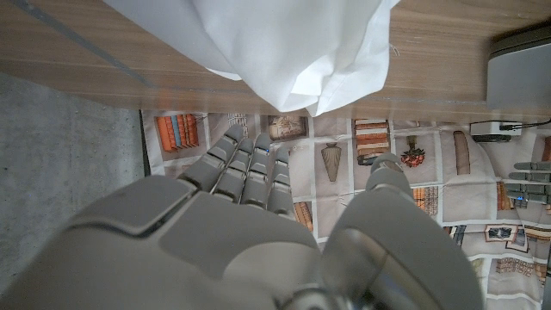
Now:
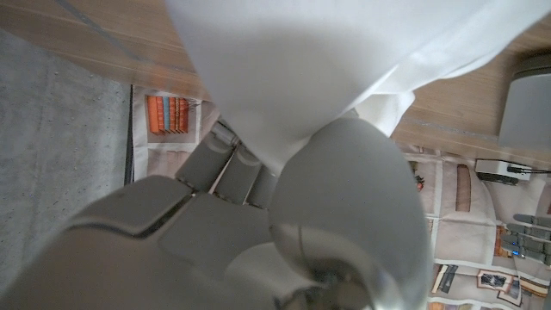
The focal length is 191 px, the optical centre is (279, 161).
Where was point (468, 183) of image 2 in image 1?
[466, 147]
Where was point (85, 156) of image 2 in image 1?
[109, 183]
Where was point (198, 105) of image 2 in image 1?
[205, 118]
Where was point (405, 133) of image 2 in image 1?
[401, 111]
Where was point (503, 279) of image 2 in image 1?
[508, 230]
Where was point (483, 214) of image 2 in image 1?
[483, 174]
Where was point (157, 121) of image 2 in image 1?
[169, 139]
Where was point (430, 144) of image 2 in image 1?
[425, 117]
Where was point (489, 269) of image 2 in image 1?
[495, 223]
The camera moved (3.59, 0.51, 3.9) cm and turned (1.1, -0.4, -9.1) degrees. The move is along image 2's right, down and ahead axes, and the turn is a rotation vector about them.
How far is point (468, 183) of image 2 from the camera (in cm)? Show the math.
Match in image 1: (466, 147)
Lens distortion: small
With the camera's turn undone = (466, 147) rotated by (-1.1, 0.4, 9.1) degrees = (468, 181)
Disparity in y = 181 - 183 = -2 px, too small to triangulate
Estimated depth ≈ 70.1 cm
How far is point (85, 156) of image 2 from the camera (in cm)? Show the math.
Match in image 1: (109, 183)
Lens distortion: small
With the camera's turn undone = (109, 183) rotated by (-1.1, 0.4, 9.1) degrees = (110, 160)
Disparity in x = 110 - 85 = 25 px
Pixels from centre = 110 - 279 = -169 px
Depth = (focal length * move right - pixels from centre * move ahead) / disparity = (191 * 3.59 - (-169) * 3.9) / 25 = (685.69 - (-659.1)) / 25 = 1344.79 / 25 = 53.8 cm
